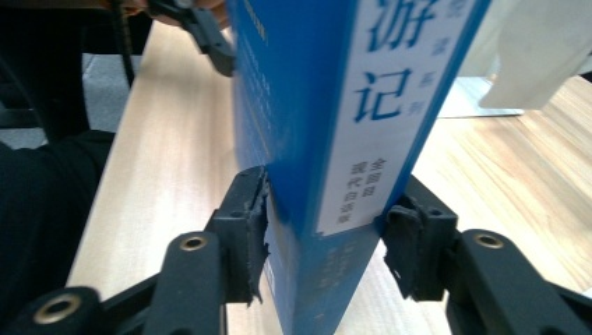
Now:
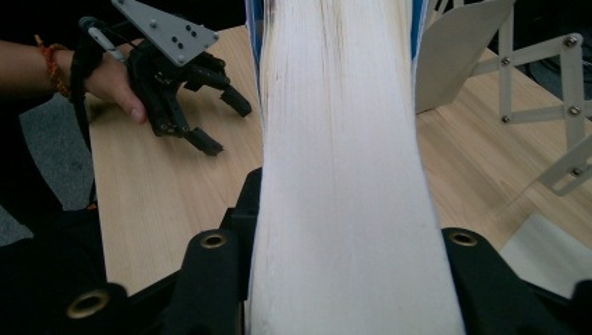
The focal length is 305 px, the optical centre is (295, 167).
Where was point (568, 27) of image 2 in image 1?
out of view
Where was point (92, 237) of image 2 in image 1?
[106, 155]
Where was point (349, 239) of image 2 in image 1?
out of view
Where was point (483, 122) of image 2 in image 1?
[578, 140]
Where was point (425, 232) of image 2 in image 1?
moved
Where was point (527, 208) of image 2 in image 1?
out of view
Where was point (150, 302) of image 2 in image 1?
on the gripper
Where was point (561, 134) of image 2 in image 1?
out of view
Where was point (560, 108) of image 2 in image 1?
out of view
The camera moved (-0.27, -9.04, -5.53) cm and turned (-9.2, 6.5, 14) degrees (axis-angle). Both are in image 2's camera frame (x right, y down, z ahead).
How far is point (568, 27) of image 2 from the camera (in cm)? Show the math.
In image 1: out of view, so can't triangulate
Depth by eye ≈ 124.3 cm
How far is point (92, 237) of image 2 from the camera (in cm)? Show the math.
In image 1: (106, 155)
Lens distortion: small
Corrected for the turn = (106, 155) rotated by (9.2, -6.5, -14) degrees = (50, 158)
Disparity in y = 158 - 237 = -79 px
Pixels from centre = 158 - 167 = -9 px
Depth = (focal length · move down - pixels from centre · move ahead) / disparity = (305 · (-9.04) - (-9) · (-5.53)) / (-79) = (-2757.2 - 49.77) / (-79) = -2806.97 / (-79) = 35.5 cm
